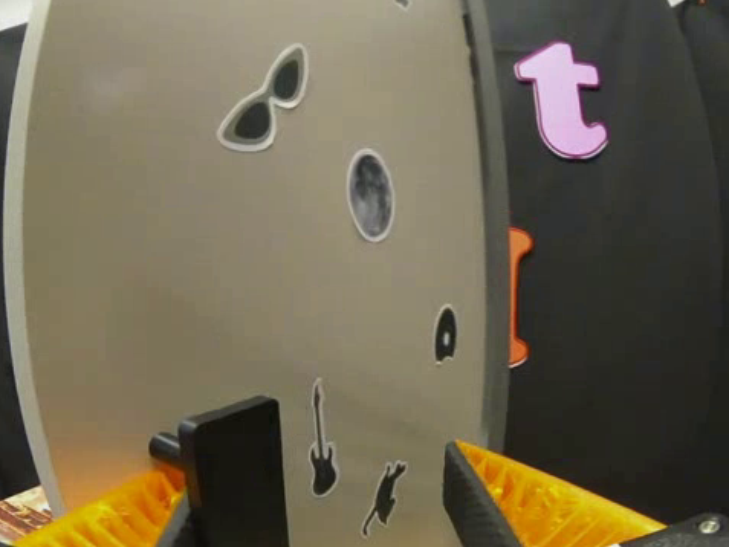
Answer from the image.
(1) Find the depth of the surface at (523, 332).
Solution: 876 millimeters.
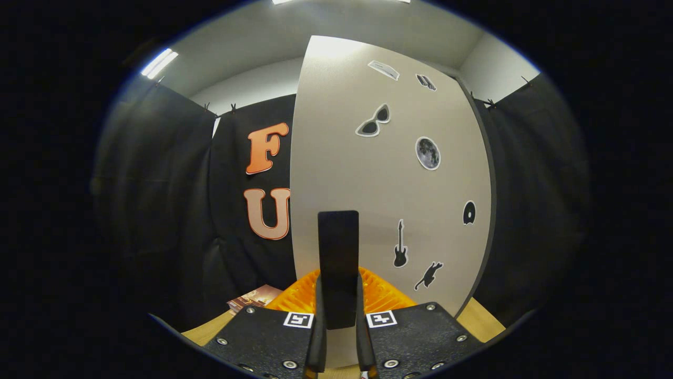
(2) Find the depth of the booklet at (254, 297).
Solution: 524 millimeters.
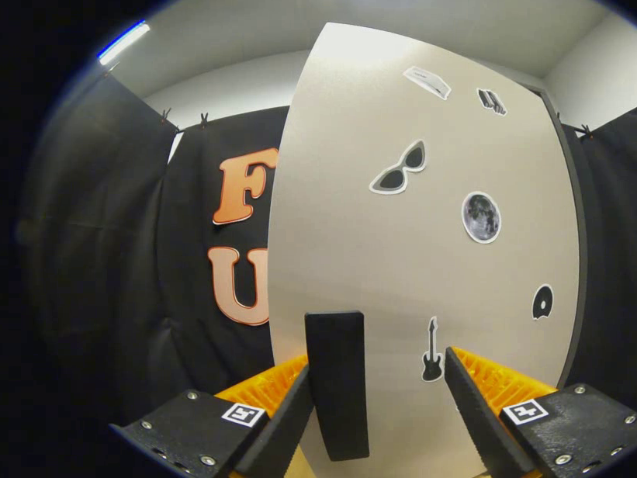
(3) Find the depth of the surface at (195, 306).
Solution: 878 millimeters.
